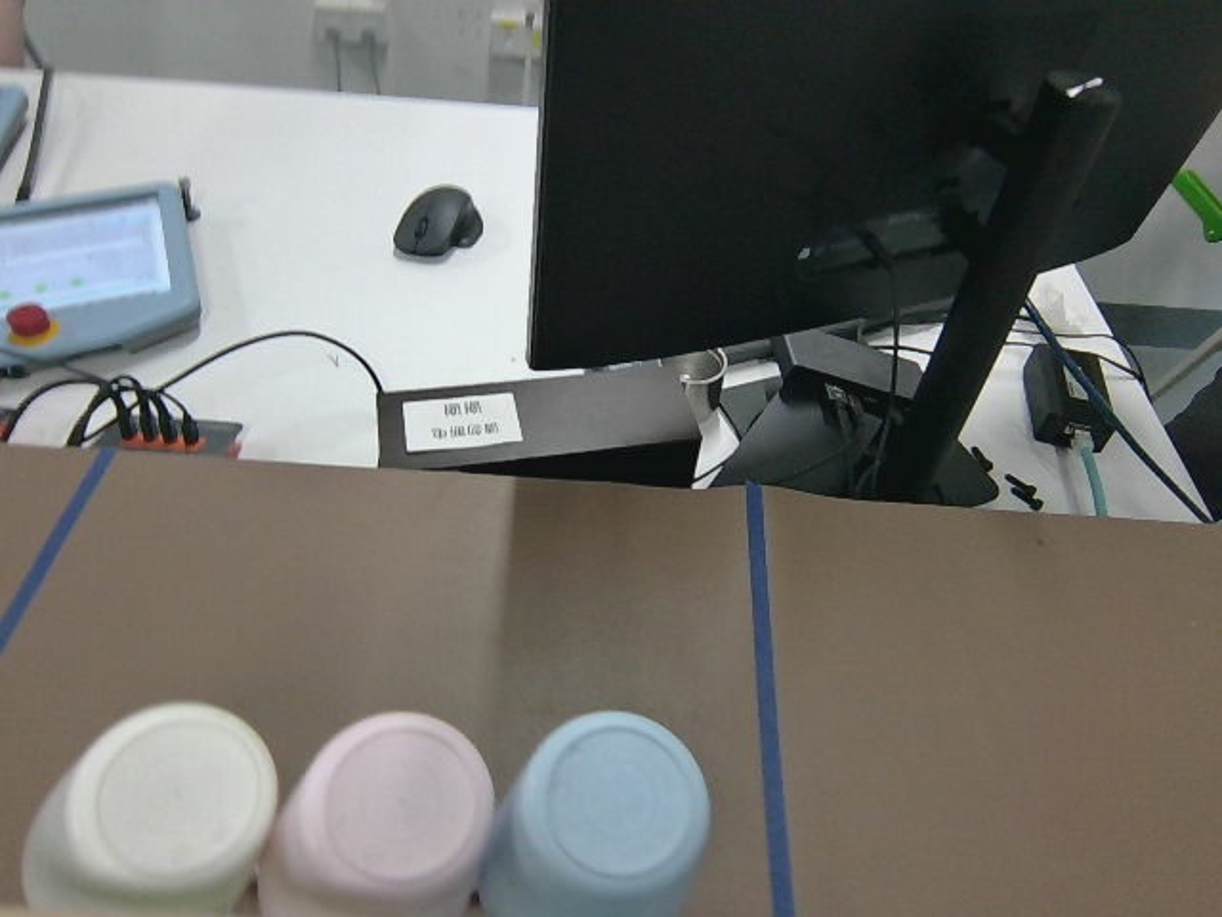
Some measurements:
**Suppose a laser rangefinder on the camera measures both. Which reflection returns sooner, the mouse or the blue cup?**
the blue cup

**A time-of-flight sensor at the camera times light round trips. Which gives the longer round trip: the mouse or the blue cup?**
the mouse

